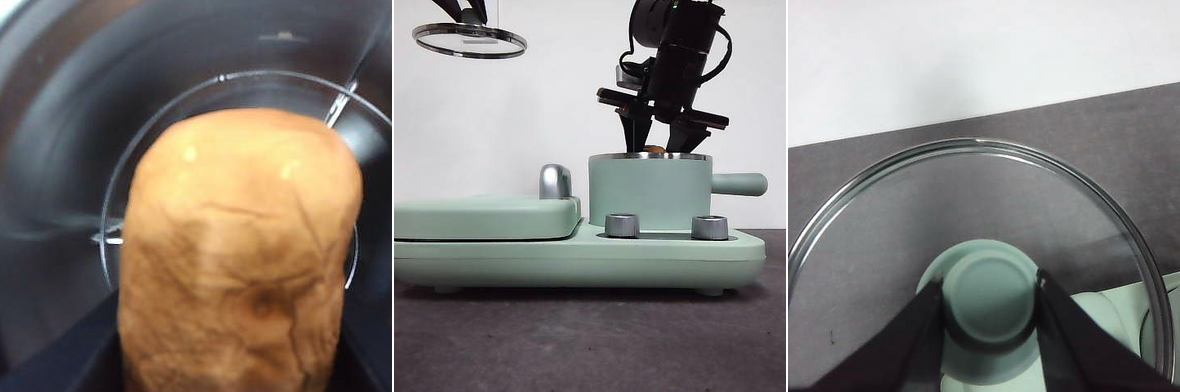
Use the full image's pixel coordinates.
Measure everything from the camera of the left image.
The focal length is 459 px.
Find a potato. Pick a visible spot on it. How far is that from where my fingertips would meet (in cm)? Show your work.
Where the fingertips would meet: at (227, 284), depth ≈ 12.3 cm
Potato: at (240, 256), depth ≈ 7.1 cm
Ahead = object depth - fingertip depth = 7.1 - 12.3 = -5.2 cm
Right of the fingertips ≈ 0.2 cm
Down from the fingertips ≈ -1.7 cm
Total distance = √(ahead² + right² + down²) = √((-5.2)² + 0.2² + (-1.7)²) = 5.5 cm
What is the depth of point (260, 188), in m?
0.073
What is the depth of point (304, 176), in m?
0.074
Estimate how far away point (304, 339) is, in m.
0.073
